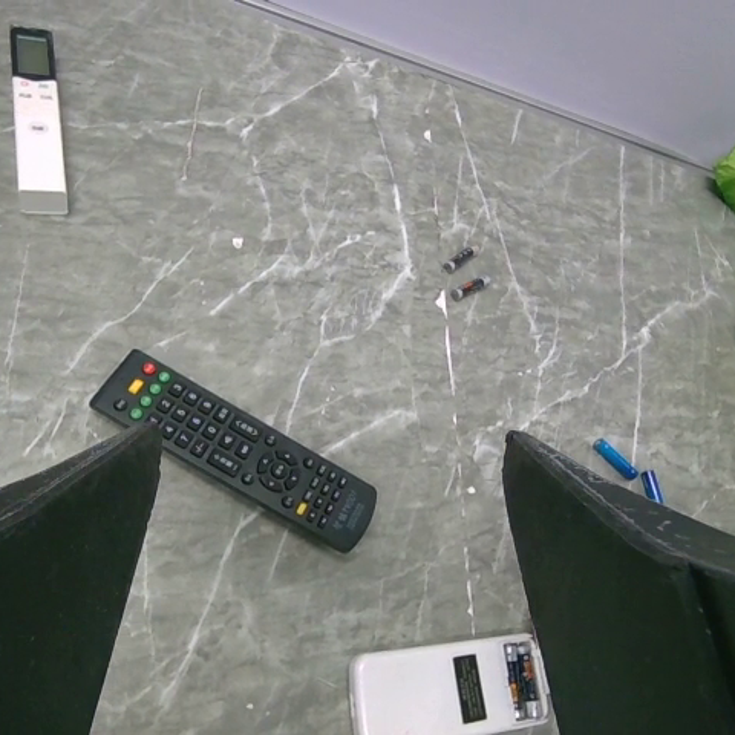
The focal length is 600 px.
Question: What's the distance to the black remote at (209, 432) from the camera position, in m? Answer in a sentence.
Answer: In camera coordinates, the black remote at (209, 432) has a depth of 0.372 m.

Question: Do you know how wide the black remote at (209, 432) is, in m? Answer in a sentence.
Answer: The width of the black remote at (209, 432) is 0.045 m.

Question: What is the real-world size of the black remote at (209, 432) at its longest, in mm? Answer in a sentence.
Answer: The true length of the black remote at (209, 432), not its pixel size, is 185 mm.

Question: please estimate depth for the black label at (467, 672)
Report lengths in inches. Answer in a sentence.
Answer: The black label at (467, 672) lies at roughly 14.6 in from the camera.

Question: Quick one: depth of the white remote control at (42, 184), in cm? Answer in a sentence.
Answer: The camera is separated from the white remote control at (42, 184) by 39.5 cm.

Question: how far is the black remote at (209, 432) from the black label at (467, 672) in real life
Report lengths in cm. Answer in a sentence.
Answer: The distance of the black label at (467, 672) from the black remote at (209, 432) is about 22.0 cm.

